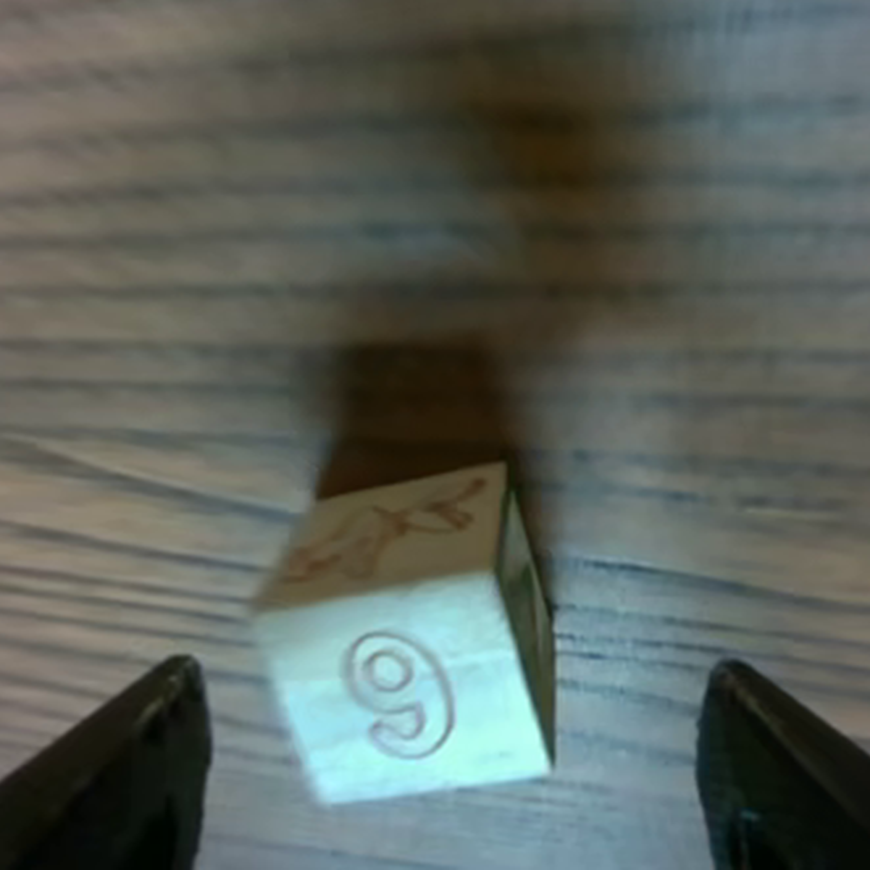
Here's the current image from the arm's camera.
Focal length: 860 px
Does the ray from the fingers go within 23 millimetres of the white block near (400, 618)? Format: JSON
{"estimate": true}

